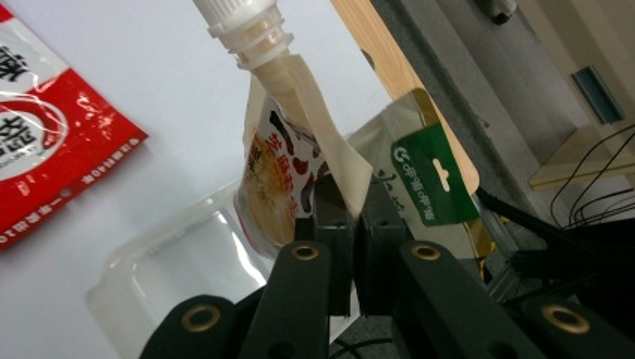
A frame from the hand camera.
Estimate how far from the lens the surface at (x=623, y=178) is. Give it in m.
1.248 meters.
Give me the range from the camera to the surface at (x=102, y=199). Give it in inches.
11.1 inches.
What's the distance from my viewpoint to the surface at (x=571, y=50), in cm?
110.8 centimeters.
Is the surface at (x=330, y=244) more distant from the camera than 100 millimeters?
No.
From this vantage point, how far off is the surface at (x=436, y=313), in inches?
2.1 inches.
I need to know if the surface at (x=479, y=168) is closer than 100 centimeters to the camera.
No.
